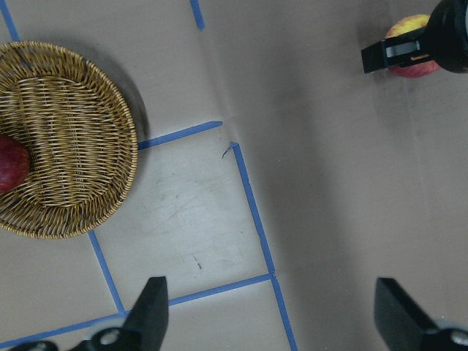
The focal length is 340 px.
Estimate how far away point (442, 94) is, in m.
0.454
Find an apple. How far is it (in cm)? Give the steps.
Location: (13, 153)
Endpoints: (14, 140), (14, 188)
Size in the image = 188 - 140 = 48 px
Physical size ≈ 6.1 cm
Depth = focal length · physical size / size in the image = 340 · 6.1 / 48 = 43.2 cm
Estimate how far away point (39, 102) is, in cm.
45.4
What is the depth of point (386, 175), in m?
0.477
